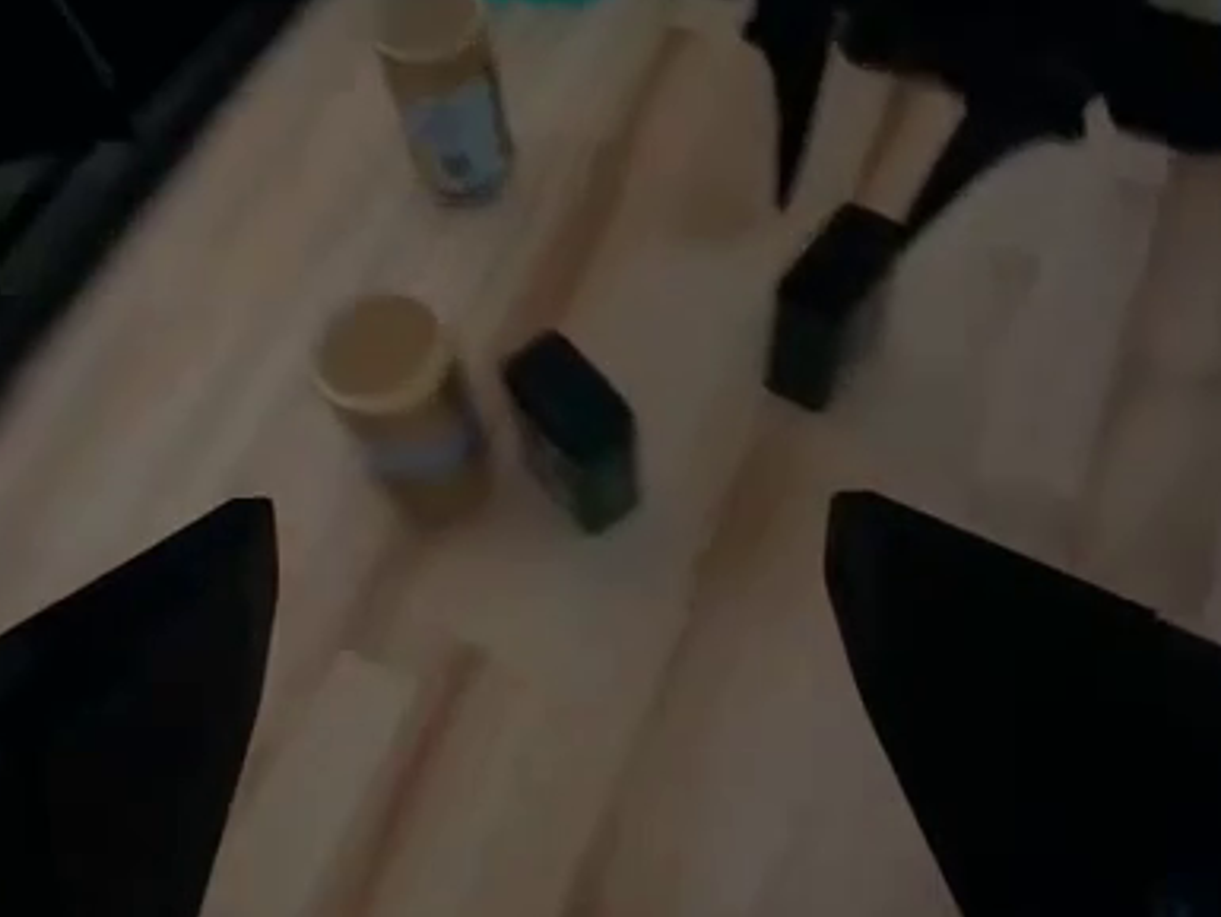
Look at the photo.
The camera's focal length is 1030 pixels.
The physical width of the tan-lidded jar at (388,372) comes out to 4.8 centimetres.
